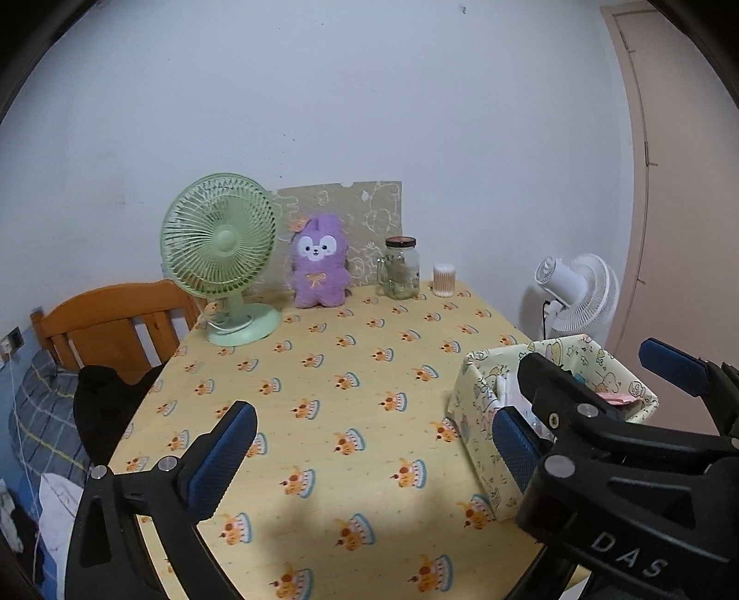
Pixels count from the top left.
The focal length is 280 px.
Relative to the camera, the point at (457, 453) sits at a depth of 0.286 m.
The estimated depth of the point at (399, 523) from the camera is 0.217 m.
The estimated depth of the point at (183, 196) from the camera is 0.337 m.
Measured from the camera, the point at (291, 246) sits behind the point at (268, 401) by 0.278 m.
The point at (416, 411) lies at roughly 0.352 m from the camera.
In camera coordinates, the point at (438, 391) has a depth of 0.384 m.
